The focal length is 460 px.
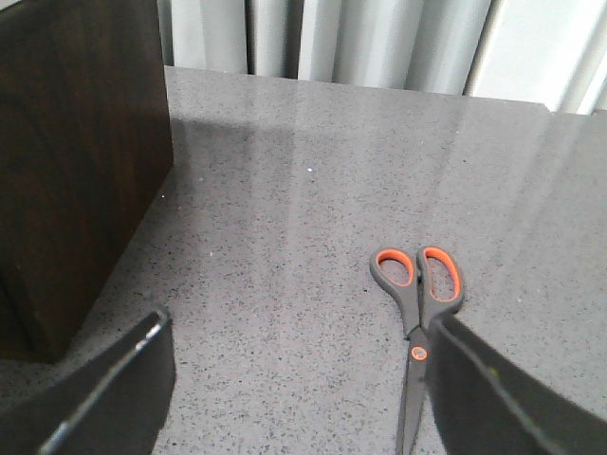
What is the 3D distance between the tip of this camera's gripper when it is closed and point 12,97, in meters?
0.20

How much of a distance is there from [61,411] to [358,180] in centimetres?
44.9

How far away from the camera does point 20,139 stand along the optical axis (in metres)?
0.23

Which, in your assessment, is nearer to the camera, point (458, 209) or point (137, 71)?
point (137, 71)

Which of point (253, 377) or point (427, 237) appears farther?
point (427, 237)

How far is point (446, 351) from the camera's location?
0.10m

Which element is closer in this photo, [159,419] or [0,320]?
[159,419]

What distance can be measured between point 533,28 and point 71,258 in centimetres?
62.6

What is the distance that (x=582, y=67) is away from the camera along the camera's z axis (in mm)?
640

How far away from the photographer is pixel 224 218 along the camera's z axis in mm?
437

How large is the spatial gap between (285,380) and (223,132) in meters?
0.34

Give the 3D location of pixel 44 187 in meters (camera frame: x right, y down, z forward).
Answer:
(-0.147, -0.017, 0.262)

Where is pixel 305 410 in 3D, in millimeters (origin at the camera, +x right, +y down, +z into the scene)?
(-1, 124, 299)

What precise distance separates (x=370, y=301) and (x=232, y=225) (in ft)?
0.48

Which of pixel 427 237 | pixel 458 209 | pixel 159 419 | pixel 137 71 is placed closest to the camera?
pixel 159 419

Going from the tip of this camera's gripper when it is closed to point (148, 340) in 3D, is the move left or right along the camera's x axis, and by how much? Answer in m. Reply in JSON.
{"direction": "left", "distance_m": 0.033}

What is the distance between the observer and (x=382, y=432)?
0.958ft

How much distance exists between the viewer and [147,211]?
0.43 meters

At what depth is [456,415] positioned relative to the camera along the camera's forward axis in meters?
0.10

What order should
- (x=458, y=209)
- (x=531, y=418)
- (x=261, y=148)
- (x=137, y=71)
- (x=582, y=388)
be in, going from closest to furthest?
1. (x=531, y=418)
2. (x=582, y=388)
3. (x=137, y=71)
4. (x=458, y=209)
5. (x=261, y=148)

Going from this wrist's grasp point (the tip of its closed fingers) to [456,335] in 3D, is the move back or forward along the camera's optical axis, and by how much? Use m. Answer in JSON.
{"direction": "back", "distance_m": 0.017}

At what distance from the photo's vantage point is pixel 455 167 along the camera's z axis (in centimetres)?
54.1

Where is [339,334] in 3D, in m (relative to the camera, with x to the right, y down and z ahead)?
(0.024, 0.087, 0.346)

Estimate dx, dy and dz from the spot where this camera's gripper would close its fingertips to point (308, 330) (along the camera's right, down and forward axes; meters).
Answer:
(0.001, 0.052, 0.230)

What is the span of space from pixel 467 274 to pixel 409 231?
0.220 feet

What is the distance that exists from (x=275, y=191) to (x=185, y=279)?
5.67 inches

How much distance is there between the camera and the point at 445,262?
0.41 m
